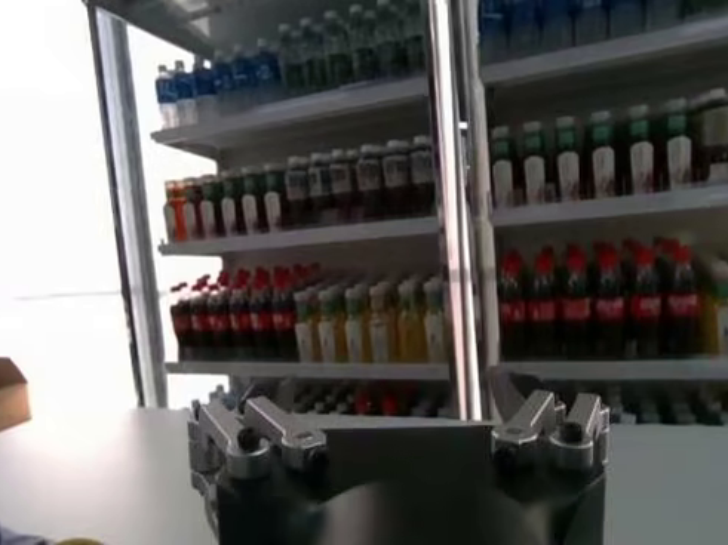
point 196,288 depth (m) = 1.50
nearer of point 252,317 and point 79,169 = point 252,317
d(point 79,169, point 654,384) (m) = 2.59
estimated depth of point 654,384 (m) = 1.22
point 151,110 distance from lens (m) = 2.28
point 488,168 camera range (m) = 1.14
